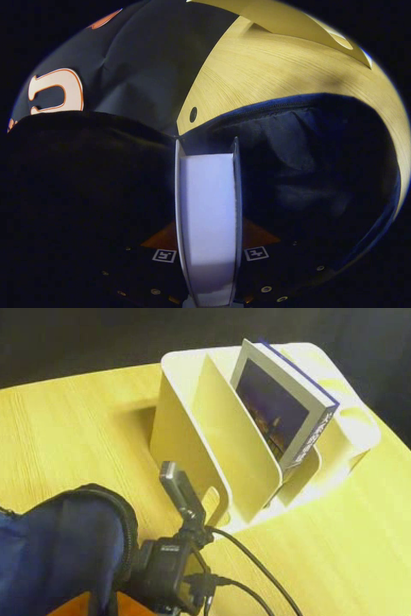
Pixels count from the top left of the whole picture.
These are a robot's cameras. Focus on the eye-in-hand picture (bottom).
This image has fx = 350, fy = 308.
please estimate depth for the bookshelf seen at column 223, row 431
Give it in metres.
0.534 m.
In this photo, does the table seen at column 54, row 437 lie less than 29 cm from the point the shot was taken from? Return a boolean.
False
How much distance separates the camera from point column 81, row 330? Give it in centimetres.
54.3 cm.
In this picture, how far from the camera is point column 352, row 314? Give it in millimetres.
876 mm.
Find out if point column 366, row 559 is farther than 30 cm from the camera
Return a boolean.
True
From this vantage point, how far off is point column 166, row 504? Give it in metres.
0.528 m.
